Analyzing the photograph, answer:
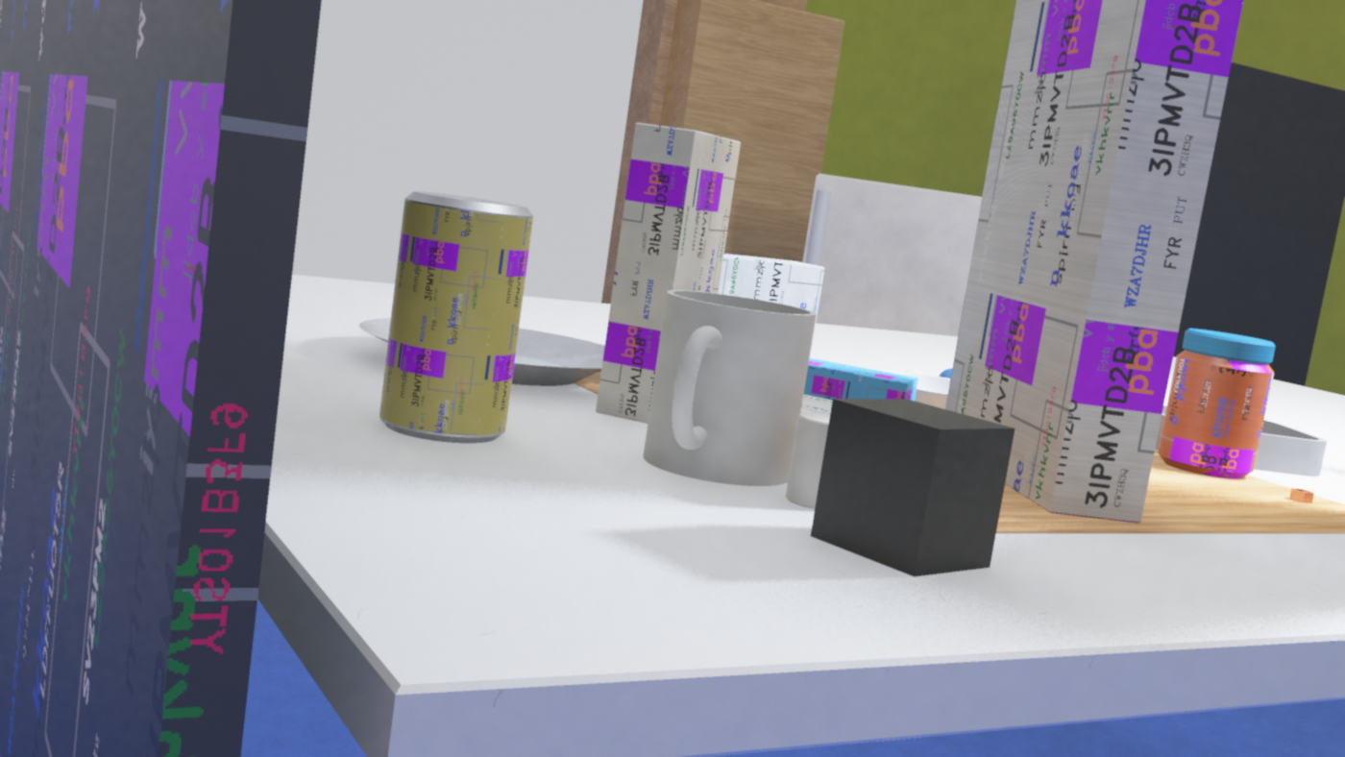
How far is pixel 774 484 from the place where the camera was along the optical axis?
719 millimetres

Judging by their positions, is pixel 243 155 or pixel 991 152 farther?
pixel 991 152

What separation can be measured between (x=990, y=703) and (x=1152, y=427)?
309 millimetres

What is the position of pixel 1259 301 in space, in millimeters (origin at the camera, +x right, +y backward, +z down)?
(1325, -3161, -174)

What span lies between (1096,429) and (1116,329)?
2.15 inches

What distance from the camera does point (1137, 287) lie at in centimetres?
73.8

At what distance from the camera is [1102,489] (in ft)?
2.471

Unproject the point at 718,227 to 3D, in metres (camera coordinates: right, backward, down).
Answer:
(0.029, -0.890, -0.096)

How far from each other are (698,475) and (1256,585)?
26.9 cm

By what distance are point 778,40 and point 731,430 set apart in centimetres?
247.8

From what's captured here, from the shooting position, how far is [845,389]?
0.929m

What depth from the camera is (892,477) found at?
0.589 metres

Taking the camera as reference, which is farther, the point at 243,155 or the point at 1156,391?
the point at 1156,391

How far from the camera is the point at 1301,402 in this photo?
161.5 centimetres

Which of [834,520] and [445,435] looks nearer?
[834,520]

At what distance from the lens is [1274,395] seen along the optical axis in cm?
165.1

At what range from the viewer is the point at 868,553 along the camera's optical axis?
0.598 metres

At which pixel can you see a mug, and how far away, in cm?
[728,388], 69.9 cm

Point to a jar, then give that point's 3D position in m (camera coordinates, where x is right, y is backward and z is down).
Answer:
(1217, 403), at (0.369, -0.949, 0.017)
